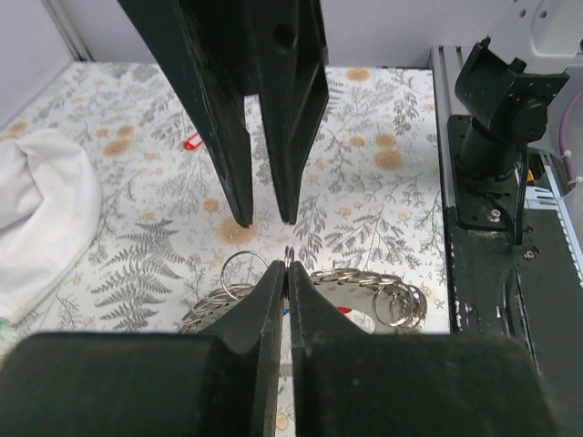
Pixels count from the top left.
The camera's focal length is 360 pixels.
shallower of the spot at (132, 306) and the spot at (140, 166): spot at (132, 306)
distance from camera to the spot at (171, 33) (millimeters): 129
est. distance the spot at (281, 164) to the spot at (171, 33) (millimeters): 64
the spot at (132, 306) / the spot at (366, 40) distance (millimeters): 595
nearest to cam (the spot at (366, 40)|the spot at (96, 287)): spot at (96, 287)
the spot at (96, 287) ↔ the spot at (140, 166) distance (millimeters): 193
